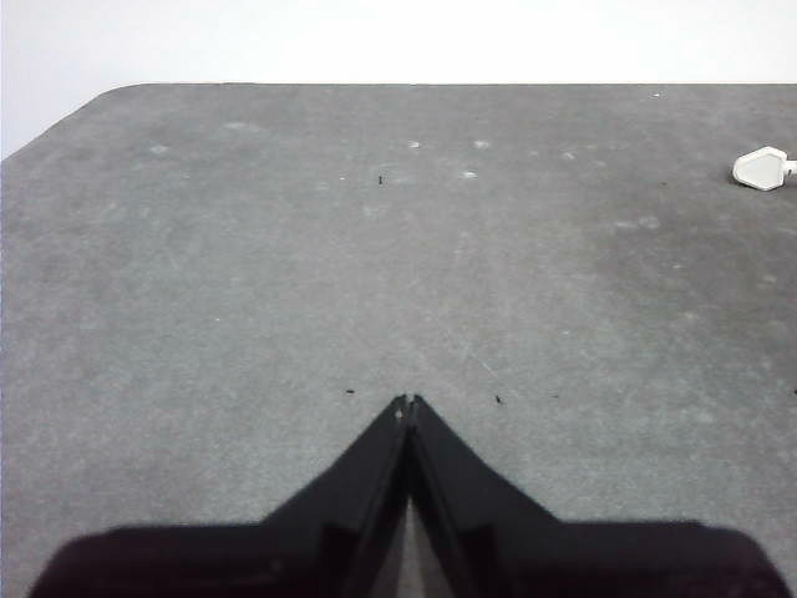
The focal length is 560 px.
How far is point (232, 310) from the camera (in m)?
0.327
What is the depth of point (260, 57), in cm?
66.9
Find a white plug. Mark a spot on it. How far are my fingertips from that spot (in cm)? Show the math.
Where the fingertips would meet: at (407, 414), depth ~ 13.3 cm
White plug: at (762, 168), depth ~ 44.9 cm
Ahead = object depth - fingertip depth = 44.9 - 13.3 = 31.6 cm
Right of the fingertips ~ 28.0 cm
Down from the fingertips ~ -13.1 cm
Distance = sqrt(ahead**2 + right**2 + down**2) = sqrt(31.6**2 + 28.0**2 + (-13.1)**2) = 44.2 cm
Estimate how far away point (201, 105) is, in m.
0.622
